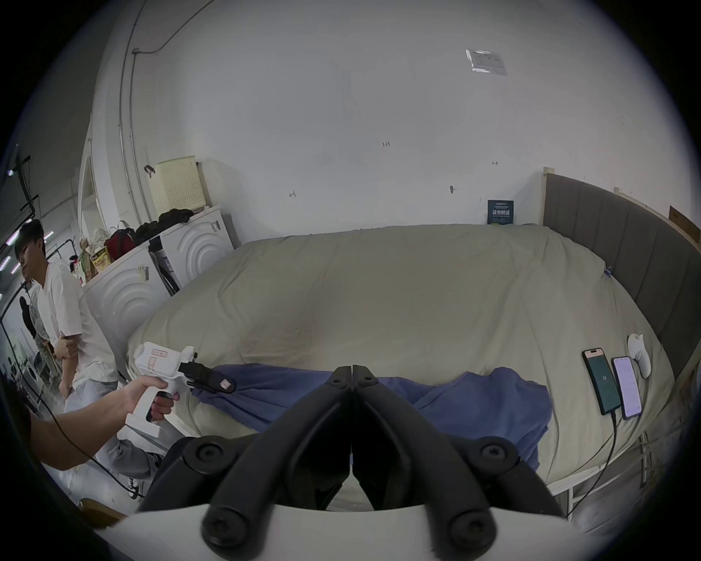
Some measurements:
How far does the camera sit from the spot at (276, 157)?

114.5 cm, roughly.

